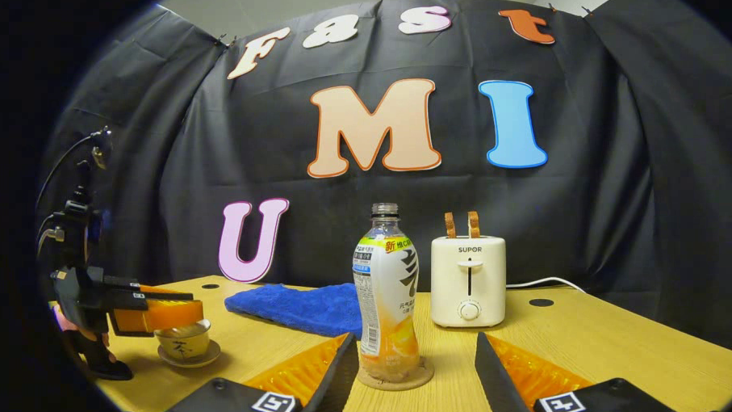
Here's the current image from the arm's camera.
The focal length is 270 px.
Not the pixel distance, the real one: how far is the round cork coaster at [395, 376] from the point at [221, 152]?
about 108.5 cm
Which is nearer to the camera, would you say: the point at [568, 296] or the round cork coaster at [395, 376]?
the round cork coaster at [395, 376]
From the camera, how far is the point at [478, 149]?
about 63.7 cm
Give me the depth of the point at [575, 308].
about 35.7 cm
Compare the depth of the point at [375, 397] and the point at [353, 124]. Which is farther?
the point at [353, 124]
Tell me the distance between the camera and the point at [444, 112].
about 68.4 cm
